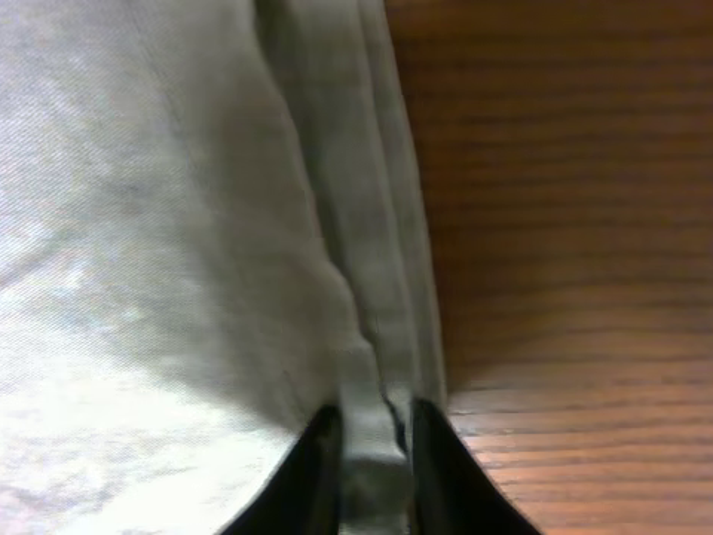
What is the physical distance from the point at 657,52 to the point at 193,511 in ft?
0.404

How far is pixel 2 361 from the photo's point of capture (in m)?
0.094

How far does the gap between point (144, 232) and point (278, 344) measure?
31 millimetres

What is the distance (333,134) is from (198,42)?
0.080 feet

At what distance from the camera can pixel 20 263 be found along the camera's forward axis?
8.7cm

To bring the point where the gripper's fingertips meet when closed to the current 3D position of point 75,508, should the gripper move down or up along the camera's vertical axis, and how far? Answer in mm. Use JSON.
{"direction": "down", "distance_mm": 18}

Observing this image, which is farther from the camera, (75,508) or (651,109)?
(75,508)

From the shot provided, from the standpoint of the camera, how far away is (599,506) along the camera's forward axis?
103mm

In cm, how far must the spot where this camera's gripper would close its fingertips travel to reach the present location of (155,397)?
4.3

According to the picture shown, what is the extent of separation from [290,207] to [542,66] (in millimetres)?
46

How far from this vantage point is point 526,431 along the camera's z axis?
9.7 centimetres

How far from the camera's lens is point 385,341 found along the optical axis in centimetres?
8.9

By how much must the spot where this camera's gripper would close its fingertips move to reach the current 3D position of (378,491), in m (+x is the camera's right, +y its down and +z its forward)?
(0.002, 0.011, 0.002)

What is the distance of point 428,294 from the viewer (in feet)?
0.283

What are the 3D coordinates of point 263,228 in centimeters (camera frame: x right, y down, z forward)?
(-1.6, -0.7, 8.3)

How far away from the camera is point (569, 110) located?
0.075 meters

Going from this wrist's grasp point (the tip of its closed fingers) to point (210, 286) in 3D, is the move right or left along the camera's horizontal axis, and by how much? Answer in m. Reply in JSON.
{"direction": "left", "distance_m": 0.029}

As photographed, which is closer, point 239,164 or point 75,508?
point 239,164

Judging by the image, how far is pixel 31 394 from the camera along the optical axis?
0.318ft

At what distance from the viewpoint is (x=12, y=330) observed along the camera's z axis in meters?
0.092

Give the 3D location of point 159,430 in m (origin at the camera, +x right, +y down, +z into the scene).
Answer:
(-0.040, 0.033, 0.099)

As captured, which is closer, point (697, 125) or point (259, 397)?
point (697, 125)

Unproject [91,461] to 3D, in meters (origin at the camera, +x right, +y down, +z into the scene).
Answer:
(-0.056, 0.041, 0.103)

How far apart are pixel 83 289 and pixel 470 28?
0.261ft
